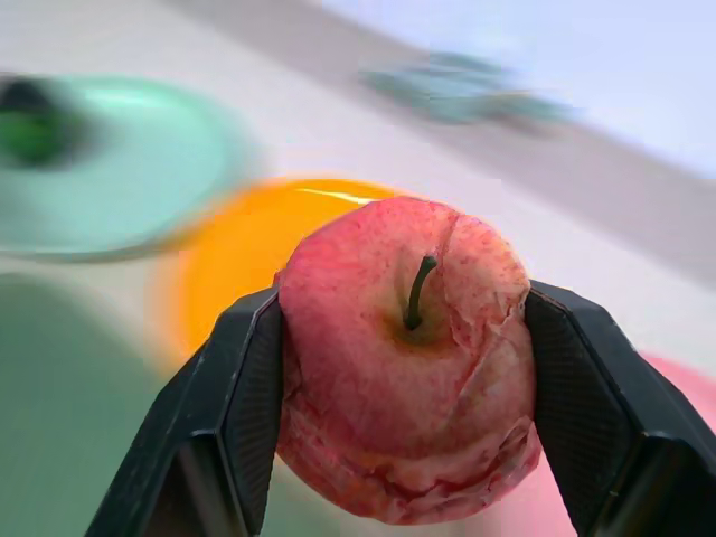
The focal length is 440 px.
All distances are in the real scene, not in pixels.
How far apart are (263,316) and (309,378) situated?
1.4 centimetres

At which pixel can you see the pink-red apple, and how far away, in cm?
(405, 357), 7.9 cm

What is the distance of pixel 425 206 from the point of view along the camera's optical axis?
0.318 ft

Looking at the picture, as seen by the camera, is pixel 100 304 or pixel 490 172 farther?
pixel 490 172

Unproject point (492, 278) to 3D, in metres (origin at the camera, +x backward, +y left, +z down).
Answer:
(-0.085, -0.027, 0.002)

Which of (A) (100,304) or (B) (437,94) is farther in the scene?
(B) (437,94)

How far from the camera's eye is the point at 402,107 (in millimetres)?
458

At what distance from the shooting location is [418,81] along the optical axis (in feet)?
1.576

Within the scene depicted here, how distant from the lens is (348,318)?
8.2cm

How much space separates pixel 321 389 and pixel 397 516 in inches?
1.04

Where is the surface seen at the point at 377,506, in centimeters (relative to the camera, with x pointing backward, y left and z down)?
(-7.7, -0.4, 4.2)

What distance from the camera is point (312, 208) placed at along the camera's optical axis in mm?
315

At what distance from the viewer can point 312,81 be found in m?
0.471

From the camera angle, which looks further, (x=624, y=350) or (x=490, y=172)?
(x=490, y=172)

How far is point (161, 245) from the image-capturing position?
0.274 metres

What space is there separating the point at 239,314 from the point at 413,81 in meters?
0.466

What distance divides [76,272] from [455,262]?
0.246 m

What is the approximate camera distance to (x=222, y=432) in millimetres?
59
